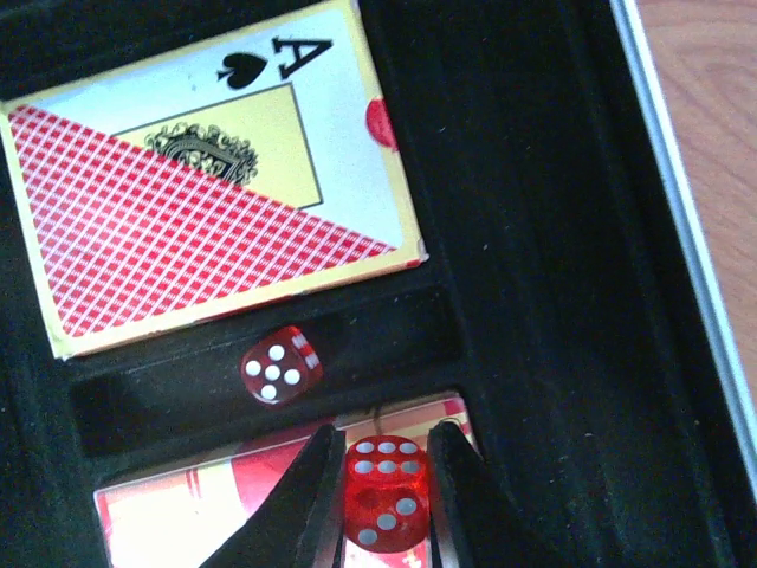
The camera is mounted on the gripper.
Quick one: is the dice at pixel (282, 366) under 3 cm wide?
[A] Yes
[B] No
[A]
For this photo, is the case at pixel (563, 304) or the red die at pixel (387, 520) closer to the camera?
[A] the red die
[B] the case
[A]
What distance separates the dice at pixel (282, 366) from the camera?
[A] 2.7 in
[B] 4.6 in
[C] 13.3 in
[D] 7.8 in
[B]
